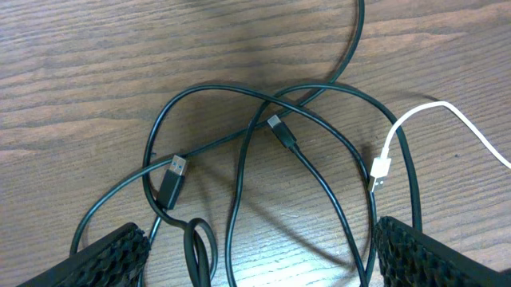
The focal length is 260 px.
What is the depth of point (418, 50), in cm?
21.9
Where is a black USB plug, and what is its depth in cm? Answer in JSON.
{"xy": [172, 182], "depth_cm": 18.8}
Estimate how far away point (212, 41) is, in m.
0.22
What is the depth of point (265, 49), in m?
0.22
